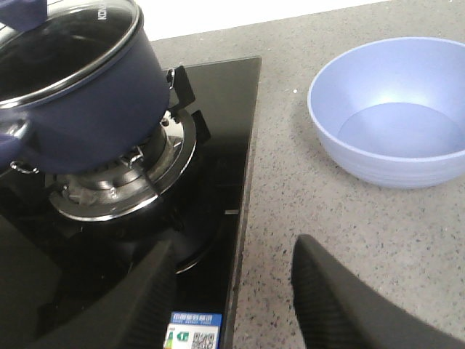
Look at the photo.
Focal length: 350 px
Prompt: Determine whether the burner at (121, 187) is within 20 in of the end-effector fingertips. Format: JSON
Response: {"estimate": true}

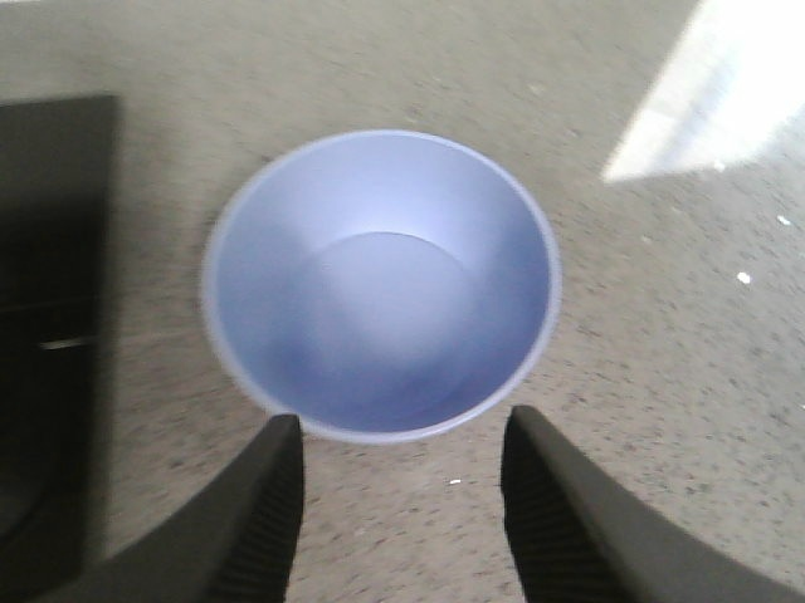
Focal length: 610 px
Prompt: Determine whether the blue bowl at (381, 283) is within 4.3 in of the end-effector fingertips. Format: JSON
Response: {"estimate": false}

